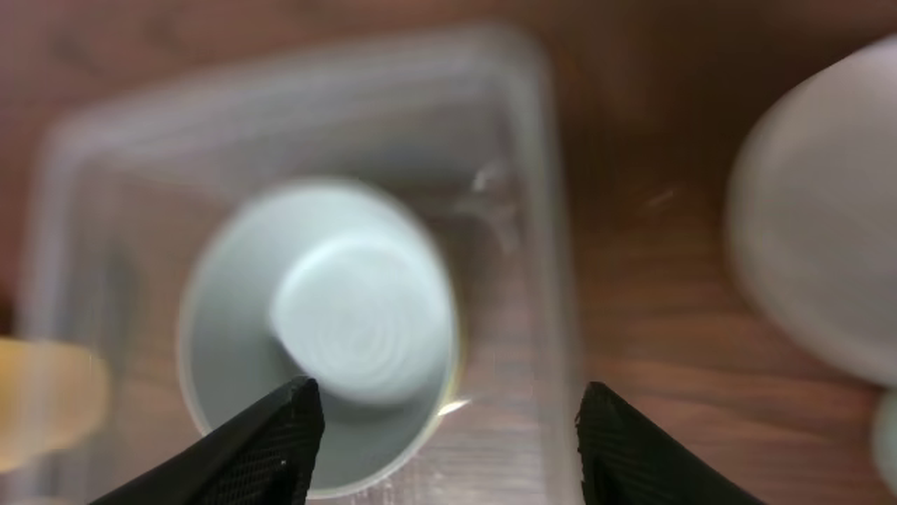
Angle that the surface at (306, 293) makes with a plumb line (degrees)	69°
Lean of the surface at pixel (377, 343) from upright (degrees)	83°
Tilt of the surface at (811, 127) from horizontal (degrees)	0°
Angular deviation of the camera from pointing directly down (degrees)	16°
